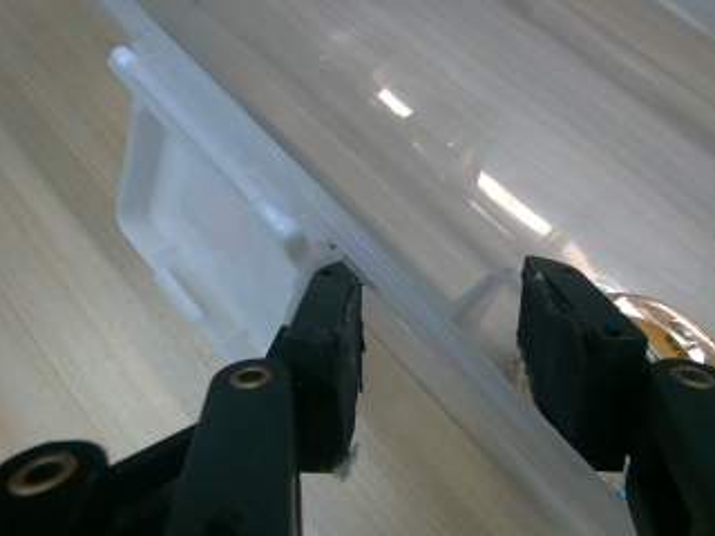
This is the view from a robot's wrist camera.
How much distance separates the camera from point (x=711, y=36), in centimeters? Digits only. 21.6
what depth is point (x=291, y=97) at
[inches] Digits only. 8.9
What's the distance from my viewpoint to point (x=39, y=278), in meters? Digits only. 0.205
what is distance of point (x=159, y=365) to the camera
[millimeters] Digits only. 188
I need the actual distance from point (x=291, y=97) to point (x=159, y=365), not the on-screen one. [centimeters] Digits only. 12.8
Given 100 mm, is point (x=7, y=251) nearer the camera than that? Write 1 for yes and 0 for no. 0
